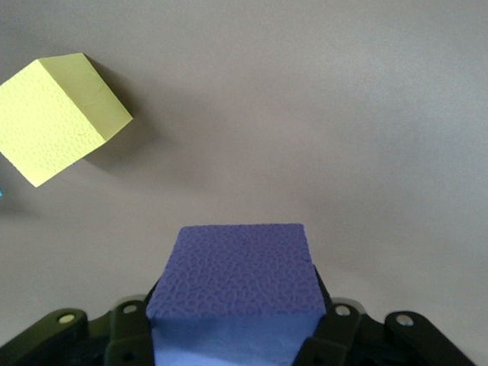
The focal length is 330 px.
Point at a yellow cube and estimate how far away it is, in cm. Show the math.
Pixel: (57, 120)
Edge pixels: (1, 151), (102, 78)
Size in the image = sqrt((102 - 1)**2 + (151 - 78)**2) = 125 px
Physical size ~ 8.3 cm
Distance = focal length * physical size / size in the image = 330 * 8.3 / 125 = 21.9 cm
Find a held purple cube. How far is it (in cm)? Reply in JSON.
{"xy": [235, 277], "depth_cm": 11.9}
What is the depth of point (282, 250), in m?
0.13
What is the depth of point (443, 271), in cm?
35.0
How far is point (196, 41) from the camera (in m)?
0.25
